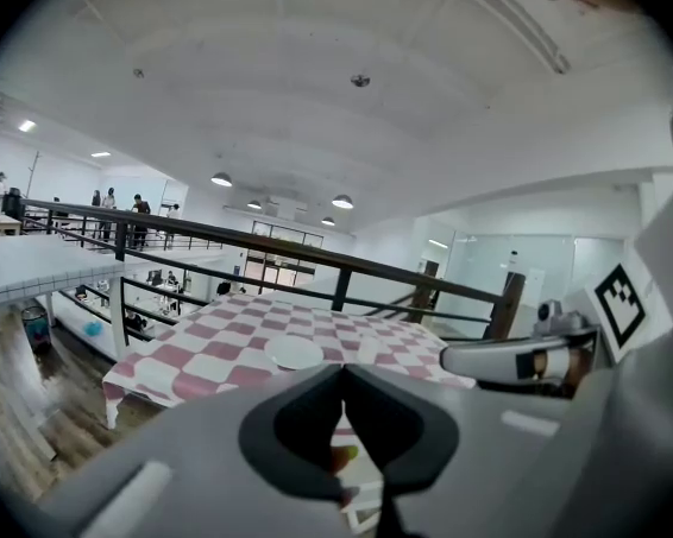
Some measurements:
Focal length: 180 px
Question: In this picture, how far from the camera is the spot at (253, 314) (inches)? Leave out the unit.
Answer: 23.6

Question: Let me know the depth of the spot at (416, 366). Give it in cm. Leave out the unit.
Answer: 48.1

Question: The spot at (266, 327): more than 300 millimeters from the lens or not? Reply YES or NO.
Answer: YES

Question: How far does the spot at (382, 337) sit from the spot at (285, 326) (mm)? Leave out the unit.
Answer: 369

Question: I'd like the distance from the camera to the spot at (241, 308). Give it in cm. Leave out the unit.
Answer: 62.1

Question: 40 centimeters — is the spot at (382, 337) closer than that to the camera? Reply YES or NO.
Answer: NO

